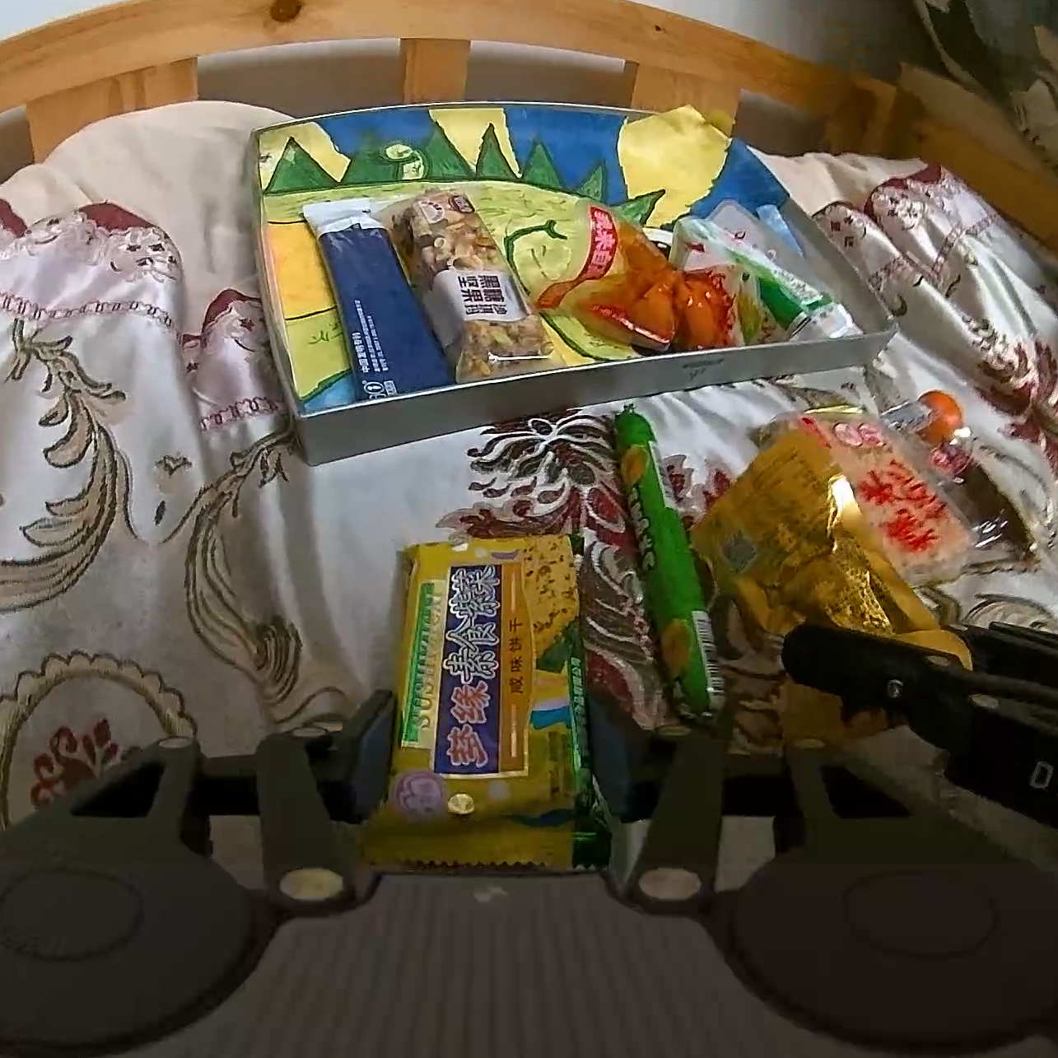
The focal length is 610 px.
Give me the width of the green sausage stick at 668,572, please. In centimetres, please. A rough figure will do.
roughly 2 centimeters

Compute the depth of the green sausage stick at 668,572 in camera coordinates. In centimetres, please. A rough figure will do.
roughly 21 centimeters

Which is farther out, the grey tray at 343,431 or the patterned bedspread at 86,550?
the grey tray

